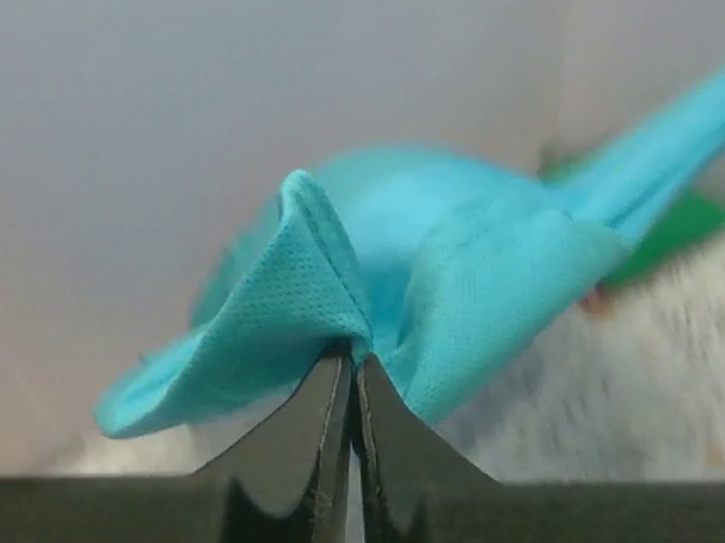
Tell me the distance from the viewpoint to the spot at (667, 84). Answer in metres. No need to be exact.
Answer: approx. 0.88 m
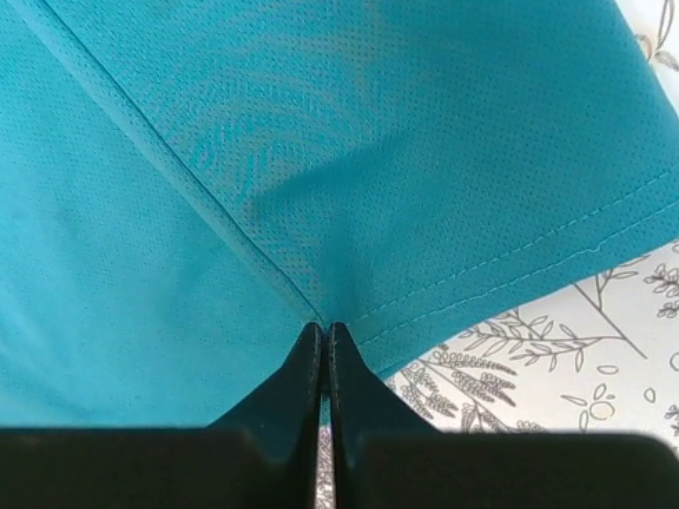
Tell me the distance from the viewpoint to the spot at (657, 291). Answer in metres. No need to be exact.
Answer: approx. 0.16 m
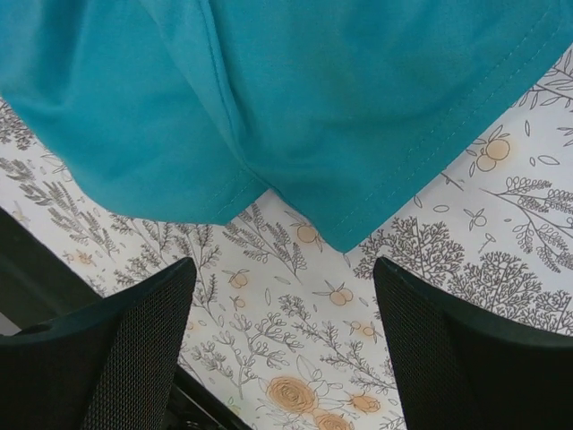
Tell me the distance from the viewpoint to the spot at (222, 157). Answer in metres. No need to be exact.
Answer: approx. 0.20 m
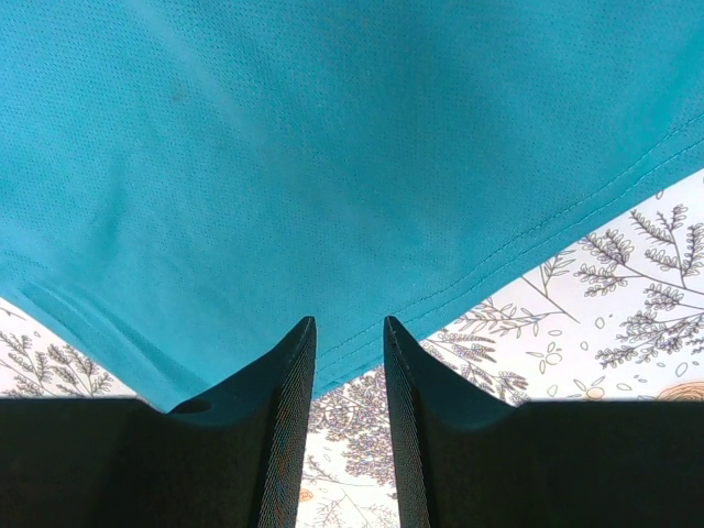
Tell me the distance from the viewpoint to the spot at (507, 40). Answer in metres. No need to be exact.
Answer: approx. 0.14 m
